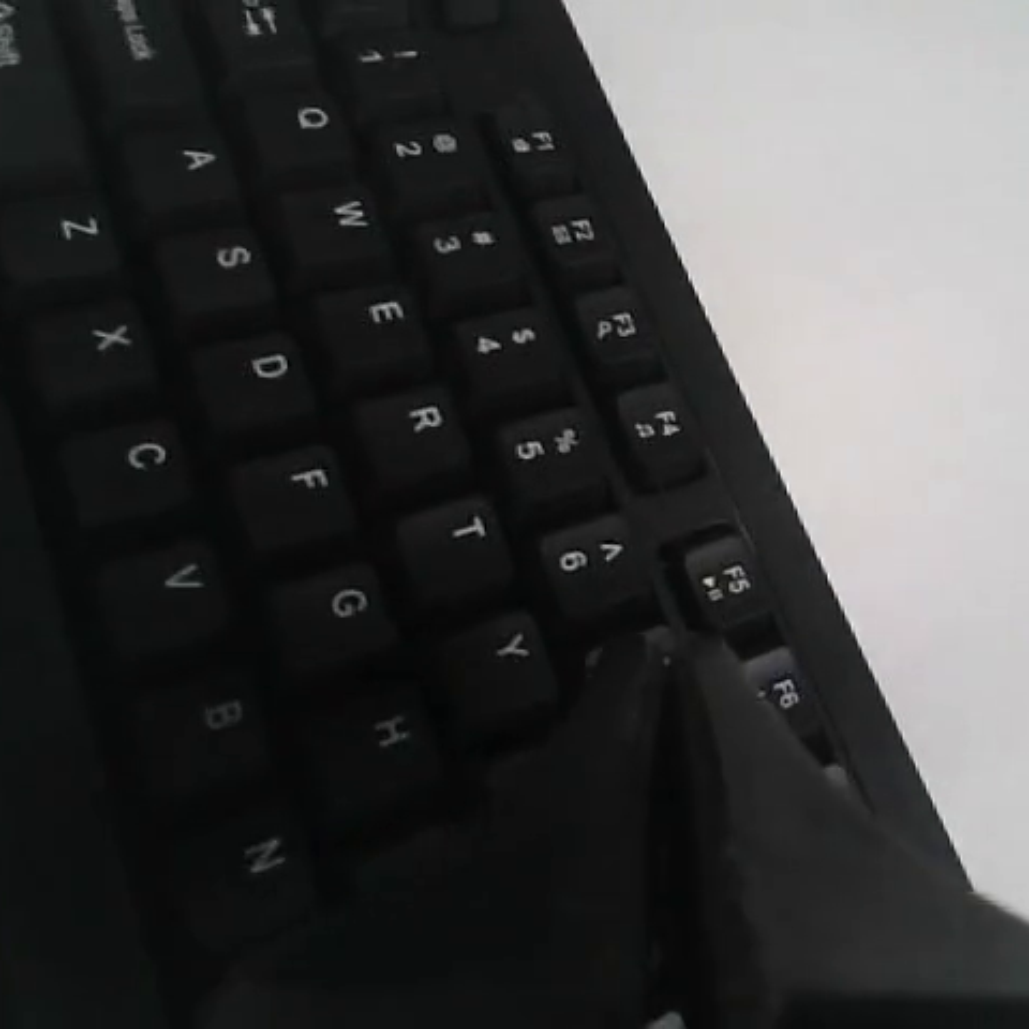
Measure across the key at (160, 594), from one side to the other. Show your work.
Real span ~ 1.4 cm
Opposite edges: (150, 554), (176, 651)
Apparent span = sqrt((176 - 150)**2 + (651 - 554)**2) = 100 px
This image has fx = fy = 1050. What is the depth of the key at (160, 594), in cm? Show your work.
Distance from the camera = focal length * real span / apparent span = 1050 * 1.4 / 100 = 14.7 cm
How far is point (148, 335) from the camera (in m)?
0.153
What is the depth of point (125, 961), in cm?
12.5
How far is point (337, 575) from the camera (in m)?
0.146
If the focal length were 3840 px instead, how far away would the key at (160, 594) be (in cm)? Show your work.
Distance from the camera = focal length * real span / apparent span = 3840 * 1.4 / 100 = 53.8 cm
